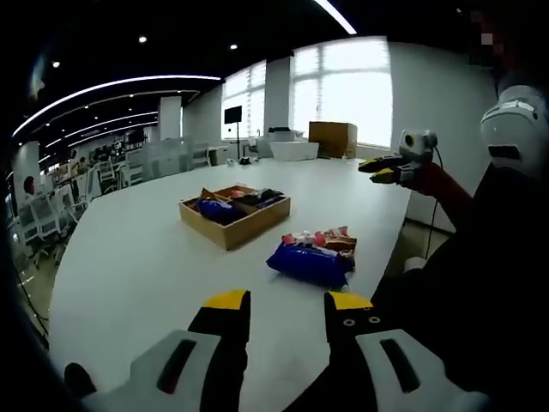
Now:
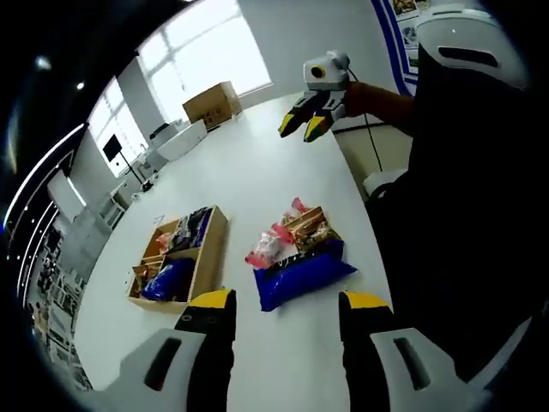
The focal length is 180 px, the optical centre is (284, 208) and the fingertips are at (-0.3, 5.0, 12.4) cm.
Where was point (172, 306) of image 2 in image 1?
[209, 225]
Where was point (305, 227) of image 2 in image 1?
[337, 243]
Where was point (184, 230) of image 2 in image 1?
[257, 195]
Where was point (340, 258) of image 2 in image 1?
[344, 272]
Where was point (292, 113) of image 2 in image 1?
[375, 159]
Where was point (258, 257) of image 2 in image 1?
[292, 238]
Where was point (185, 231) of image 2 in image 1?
[258, 194]
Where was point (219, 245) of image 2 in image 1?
[272, 220]
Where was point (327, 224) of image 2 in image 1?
[352, 253]
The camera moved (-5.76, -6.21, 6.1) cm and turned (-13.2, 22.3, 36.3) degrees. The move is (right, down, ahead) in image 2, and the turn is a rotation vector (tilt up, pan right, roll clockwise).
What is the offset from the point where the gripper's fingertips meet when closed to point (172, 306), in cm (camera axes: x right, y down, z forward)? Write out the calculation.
In image 1: (209, 225)
Lens distortion: too large to triangulate
Depth by eye ≈ 19.9 cm
Right of the camera ≈ -16.6 cm
Down from the camera ≈ 14.6 cm
From the fingertips = (right, down, depth) - fingertips = (-16.6, 14.6, 19.9) - (-0.3, 5.0, 12.4) = (-16.3, 9.6, 7.5) cm
Between the fingers? no
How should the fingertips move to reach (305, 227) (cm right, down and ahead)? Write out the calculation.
In image 1: (337, 243)
Lens distortion: small
With the camera's turn undone = (337, 243) rotated by (13.2, -22.3, -36.3) degrees = (267, 188)
Parallax in y = 188 - 227 = -39 px
Pixels from centre = 188 - 208 = -20 px
Depth = (focal length × move down - pixels from centre × move ahead) / parallax = (180 × (-6.21) - (-20) × 6.1) / (-39) = (-1117.8 - (-122)) / (-39) = -995.8 / (-39) = 25.5 cm
Right of the camera = (x - centre x) × depth / focal length = (305 - 284) × 25.5 / 180 = 3.0 cm
Down from the camera = (y - centre y) × depth / focal length = (227 - 208) × 25.5 / 180 = 2.7 cm
From the fingertips = (right, down, depth) - fingertips = (3.0, 2.7, 25.5) - (-0.3, 5.0, 12.4) = (3.3, -2.3, 13.1) cm
Between the fingers? no
